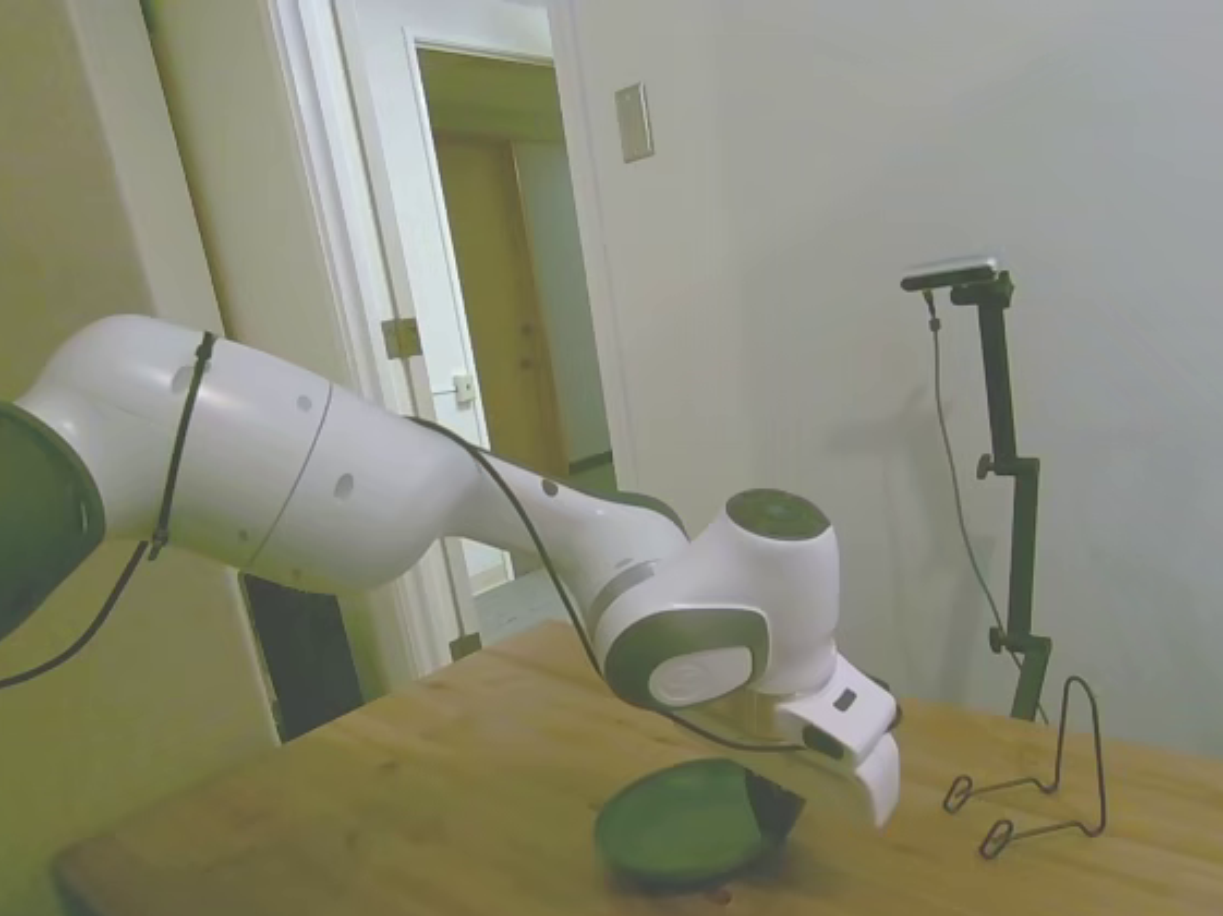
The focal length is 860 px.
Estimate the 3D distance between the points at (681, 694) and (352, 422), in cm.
26.4
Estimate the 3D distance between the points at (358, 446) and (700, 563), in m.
0.224
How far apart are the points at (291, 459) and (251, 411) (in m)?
0.028
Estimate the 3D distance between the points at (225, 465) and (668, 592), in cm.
26.3
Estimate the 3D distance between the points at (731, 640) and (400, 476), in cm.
22.7
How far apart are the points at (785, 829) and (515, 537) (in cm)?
34.8
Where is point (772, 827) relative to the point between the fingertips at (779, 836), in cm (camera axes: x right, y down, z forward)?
-0.7, -1.2, -1.3
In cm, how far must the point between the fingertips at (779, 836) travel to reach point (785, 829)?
3.6
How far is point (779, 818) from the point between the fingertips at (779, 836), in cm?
4.3
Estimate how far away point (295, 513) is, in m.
0.410
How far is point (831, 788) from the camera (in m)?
0.648
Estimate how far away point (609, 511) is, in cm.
62.6
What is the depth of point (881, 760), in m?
0.618
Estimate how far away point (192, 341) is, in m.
0.402
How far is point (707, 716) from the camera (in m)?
0.706
